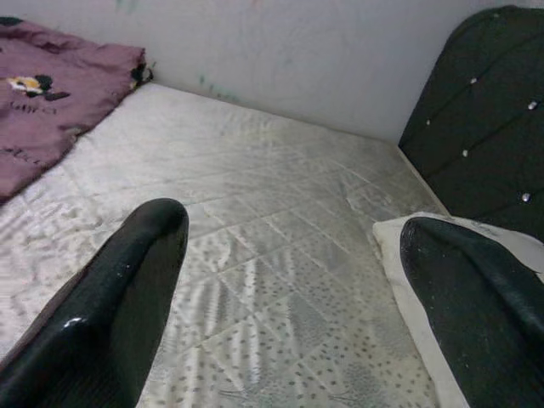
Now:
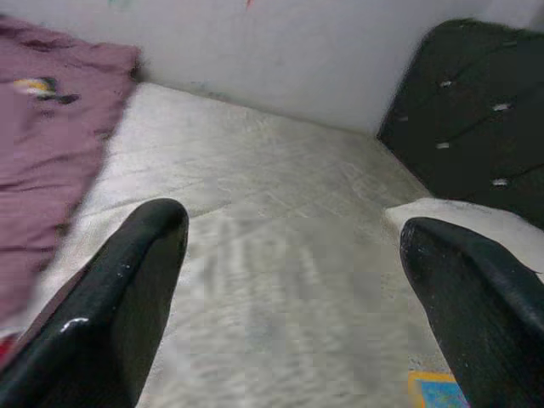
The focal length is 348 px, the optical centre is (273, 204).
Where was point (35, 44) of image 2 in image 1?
[48, 46]
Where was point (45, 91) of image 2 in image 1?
[34, 88]
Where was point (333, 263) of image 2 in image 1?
[284, 281]
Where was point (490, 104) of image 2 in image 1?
[519, 104]
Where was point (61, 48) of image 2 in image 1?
[70, 50]
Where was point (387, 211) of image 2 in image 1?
[375, 225]
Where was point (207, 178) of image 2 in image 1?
[172, 178]
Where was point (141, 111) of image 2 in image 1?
[132, 110]
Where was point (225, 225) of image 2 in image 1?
hidden
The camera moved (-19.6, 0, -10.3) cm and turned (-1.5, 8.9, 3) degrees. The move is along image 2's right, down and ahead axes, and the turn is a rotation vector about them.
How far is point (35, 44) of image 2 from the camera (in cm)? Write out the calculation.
In image 1: (48, 46)
Lens distortion: small
Without the rotation = (48, 46) rotated by (1.5, -8.9, -3) degrees = (-52, 29)
Shift in x = -52 - 35 = -87 px
Pixels from centre = -52 - 273 = -325 px
Depth = (focal length · move right - pixels from centre · move ahead) / shift = (348 · (-19.6) - (-325) · (-10.3)) / (-87) = (-6820.8 - 3347.5) / (-87) = -10168.3 / (-87) = 116.9 cm
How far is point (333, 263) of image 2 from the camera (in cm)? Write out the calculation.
In image 1: (284, 281)
Lens distortion: small
Without the rotation = (284, 281) rotated by (1.5, -8.9, -3) degrees = (234, 273)
Shift in x = 234 - 333 = -99 px
Pixels from centre = 234 - 273 = -39 px
Depth = (focal length · move right - pixels from centre · move ahead) / shift = (348 · (-19.6) - (-39) · (-10.3)) / (-99) = (-6820.8 - 401.7) / (-99) = -7222.5 / (-99) = 73.0 cm
